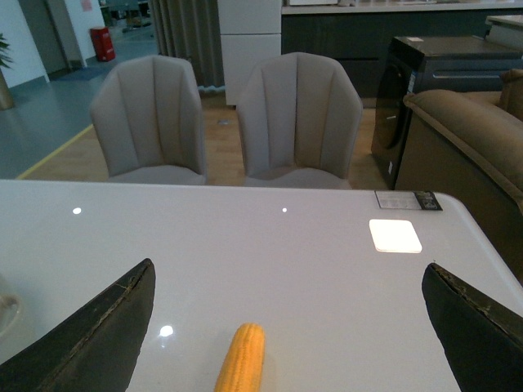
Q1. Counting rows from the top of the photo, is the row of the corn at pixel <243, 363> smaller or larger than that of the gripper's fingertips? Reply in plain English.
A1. The row number is larger for the corn at pixel <243, 363>.

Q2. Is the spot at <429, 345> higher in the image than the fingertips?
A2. No.

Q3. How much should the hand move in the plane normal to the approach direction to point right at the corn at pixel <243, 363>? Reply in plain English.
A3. Move 1.2 in to the left and 10.9 in down.

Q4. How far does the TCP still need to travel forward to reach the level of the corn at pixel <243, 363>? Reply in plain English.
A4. 5.9 in along the approach axis.

